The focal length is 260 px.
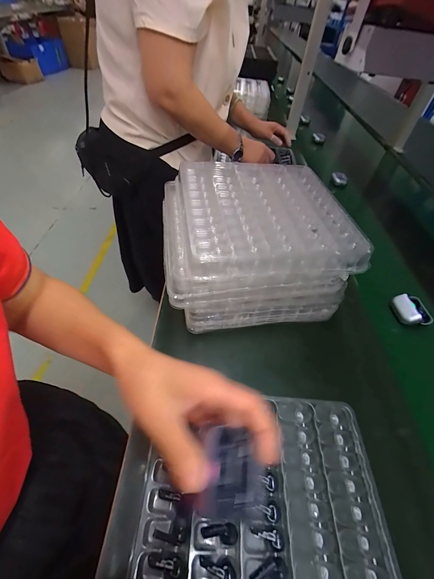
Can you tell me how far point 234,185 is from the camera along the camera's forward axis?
47.5 cm

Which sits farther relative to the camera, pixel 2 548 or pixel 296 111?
pixel 296 111

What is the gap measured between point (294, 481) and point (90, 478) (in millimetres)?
270

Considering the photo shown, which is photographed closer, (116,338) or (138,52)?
(116,338)

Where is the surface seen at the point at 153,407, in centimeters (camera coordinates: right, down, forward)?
(-5.2, 9.5, 20.8)

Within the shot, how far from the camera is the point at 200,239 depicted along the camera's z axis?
1.157ft

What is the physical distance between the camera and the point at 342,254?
13.98 inches

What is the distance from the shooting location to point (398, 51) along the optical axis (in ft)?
1.90

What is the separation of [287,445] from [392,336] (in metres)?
0.30

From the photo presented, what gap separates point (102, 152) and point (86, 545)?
79.5cm

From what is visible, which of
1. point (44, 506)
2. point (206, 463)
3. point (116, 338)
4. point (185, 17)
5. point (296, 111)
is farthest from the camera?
point (296, 111)

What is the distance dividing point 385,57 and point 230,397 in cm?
87.0

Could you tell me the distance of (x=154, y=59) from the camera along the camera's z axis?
0.49 meters

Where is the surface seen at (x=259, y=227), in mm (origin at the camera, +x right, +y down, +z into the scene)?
(67, -97, 405)

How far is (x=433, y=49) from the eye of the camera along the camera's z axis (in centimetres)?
51.6

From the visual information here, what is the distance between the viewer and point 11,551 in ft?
0.90

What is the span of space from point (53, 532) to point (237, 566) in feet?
0.75

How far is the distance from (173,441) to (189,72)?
0.67 m

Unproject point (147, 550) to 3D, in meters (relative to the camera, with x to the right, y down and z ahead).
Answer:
(-0.066, 0.248, 0.245)

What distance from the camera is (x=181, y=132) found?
649mm

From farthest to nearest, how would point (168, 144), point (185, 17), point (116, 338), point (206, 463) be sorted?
point (168, 144)
point (185, 17)
point (116, 338)
point (206, 463)

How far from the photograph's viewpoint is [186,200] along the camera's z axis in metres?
0.41

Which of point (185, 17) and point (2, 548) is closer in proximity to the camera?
point (2, 548)
